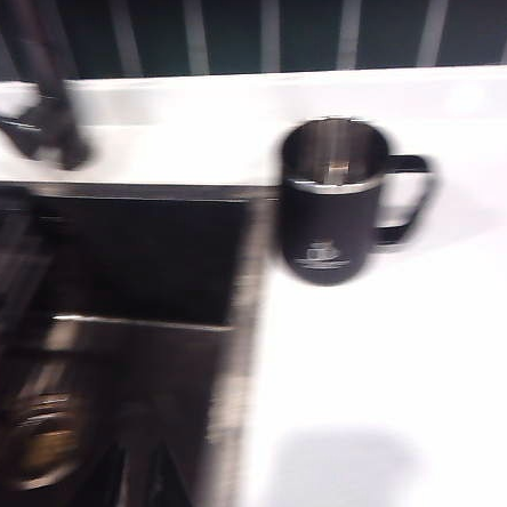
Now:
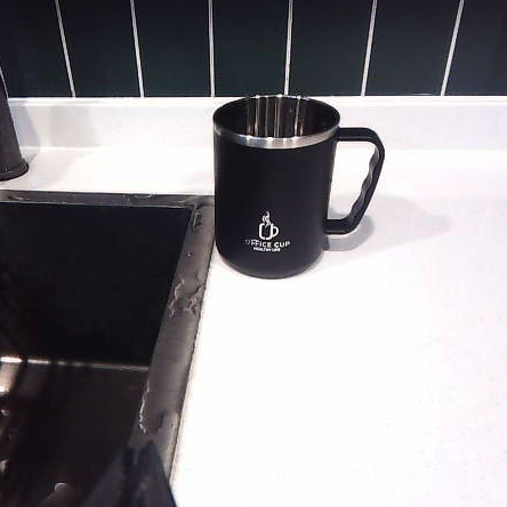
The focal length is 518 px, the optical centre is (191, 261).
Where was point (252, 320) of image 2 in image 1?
[308, 333]
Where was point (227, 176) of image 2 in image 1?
[287, 207]
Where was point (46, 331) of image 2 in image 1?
[121, 298]
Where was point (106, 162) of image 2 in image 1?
[167, 143]
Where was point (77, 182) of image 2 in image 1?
[141, 169]
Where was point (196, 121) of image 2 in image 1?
[254, 98]
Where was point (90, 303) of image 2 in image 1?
[160, 277]
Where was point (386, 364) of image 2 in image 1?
[425, 383]
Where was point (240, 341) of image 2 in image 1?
[296, 356]
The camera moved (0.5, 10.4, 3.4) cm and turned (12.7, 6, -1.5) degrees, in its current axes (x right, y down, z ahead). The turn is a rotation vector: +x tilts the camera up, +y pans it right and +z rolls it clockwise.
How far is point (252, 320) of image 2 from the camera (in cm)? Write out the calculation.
Match in image 1: (308, 333)
Lens distortion: small
Without the rotation = (308, 333) rotated by (-12.7, -6, 1.5) degrees = (253, 456)
Parallax in y = 456 - 320 = 136 px
Pixels from centre = 456 - 261 = 195 px
Depth = (focal length · move down - pixels from centre · move ahead) / parallax = (518 · 10.4 - 195 · 3.4) / 136 = (5387.2 - 663) / 136 = 4724.2 / 136 = 34.7 cm
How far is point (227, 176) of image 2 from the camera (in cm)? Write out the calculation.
Match in image 1: (287, 207)
Lens distortion: small
Without the rotation = (287, 207) rotated by (-12.7, -6, 1.5) degrees = (232, 324)
Parallax in y = 324 - 176 = 148 px
Pixels from centre = 324 - 261 = 63 px
Depth = (focal length · move down - pixels from centre · move ahead) / parallax = (518 · 10.4 - 63 · 3.4) / 148 = (5387.2 - 214.2) / 148 = 5173 / 148 = 35.0 cm
